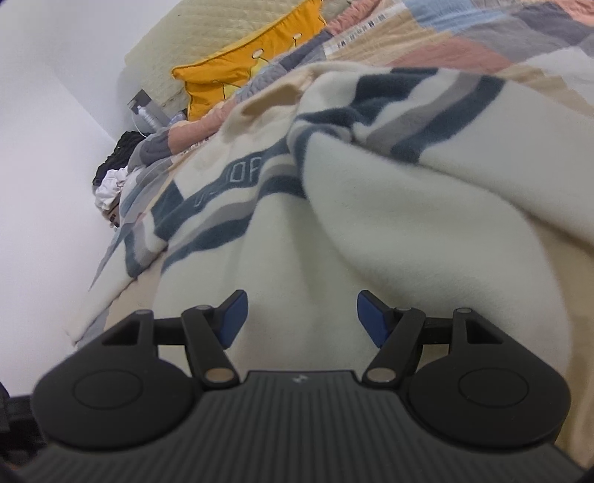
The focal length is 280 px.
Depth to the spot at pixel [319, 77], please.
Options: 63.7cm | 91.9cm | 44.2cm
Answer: 44.2cm
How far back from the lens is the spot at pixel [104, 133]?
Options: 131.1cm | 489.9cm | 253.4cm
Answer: 131.1cm
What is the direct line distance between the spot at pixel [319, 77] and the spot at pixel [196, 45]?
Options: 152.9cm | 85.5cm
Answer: 85.5cm
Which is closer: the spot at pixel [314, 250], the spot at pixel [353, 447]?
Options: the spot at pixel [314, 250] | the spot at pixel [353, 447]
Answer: the spot at pixel [353, 447]
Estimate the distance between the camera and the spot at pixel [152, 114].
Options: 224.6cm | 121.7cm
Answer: 121.7cm
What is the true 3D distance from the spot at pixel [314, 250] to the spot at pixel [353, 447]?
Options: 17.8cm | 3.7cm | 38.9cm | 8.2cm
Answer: 17.8cm
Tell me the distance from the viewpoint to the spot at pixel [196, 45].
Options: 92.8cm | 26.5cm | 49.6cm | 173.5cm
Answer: 92.8cm
